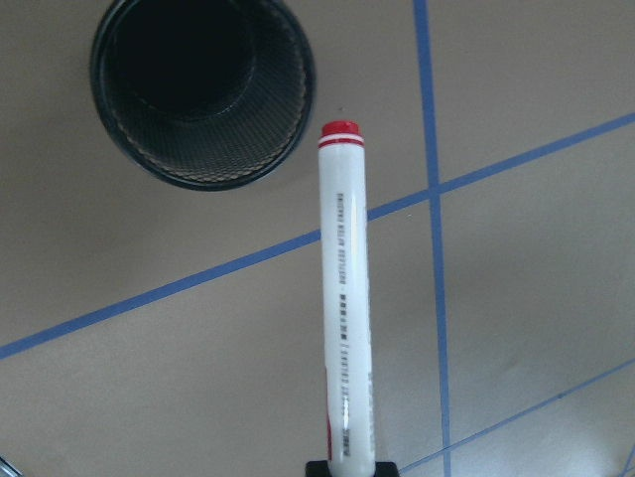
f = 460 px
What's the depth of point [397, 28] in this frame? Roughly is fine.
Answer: 12 inches
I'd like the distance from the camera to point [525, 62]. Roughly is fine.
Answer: 14 inches
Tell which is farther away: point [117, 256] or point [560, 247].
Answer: point [560, 247]
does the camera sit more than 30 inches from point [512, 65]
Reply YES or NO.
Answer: NO
